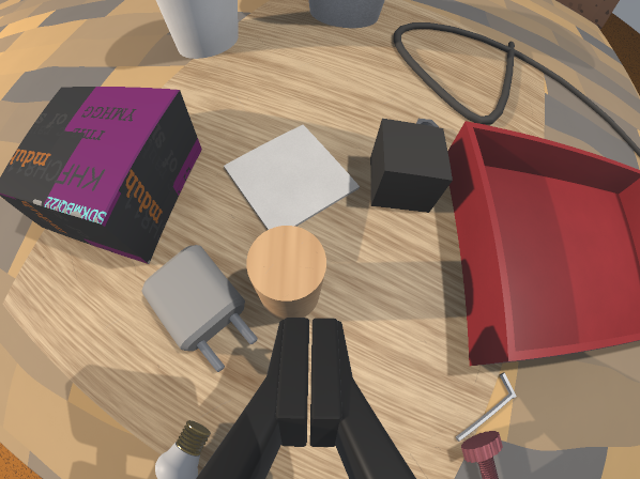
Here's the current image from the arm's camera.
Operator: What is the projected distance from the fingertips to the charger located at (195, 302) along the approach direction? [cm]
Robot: 2.8
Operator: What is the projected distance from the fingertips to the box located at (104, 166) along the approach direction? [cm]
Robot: 5.2
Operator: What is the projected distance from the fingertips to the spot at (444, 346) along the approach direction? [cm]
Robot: 2.7
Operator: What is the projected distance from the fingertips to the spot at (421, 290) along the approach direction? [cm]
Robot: 5.1
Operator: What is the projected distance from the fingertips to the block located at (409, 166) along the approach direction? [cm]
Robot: 7.4
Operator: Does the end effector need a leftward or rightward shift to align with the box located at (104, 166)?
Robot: left
